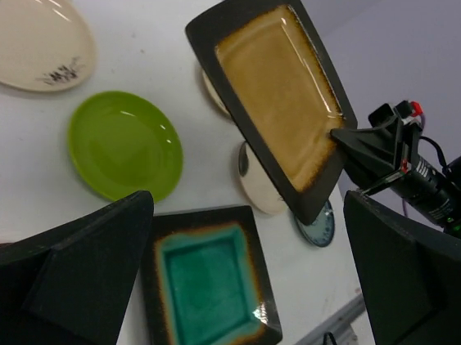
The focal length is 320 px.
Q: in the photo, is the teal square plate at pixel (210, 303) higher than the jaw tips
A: no
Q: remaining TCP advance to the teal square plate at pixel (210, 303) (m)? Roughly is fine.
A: 0.04 m
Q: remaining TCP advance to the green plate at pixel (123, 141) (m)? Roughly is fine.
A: 0.19 m
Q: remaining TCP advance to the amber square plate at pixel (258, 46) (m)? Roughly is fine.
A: 0.18 m
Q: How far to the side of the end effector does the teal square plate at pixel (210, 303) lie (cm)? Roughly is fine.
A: 6 cm to the left
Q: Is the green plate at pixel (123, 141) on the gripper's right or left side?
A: left
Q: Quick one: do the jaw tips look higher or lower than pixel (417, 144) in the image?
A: lower
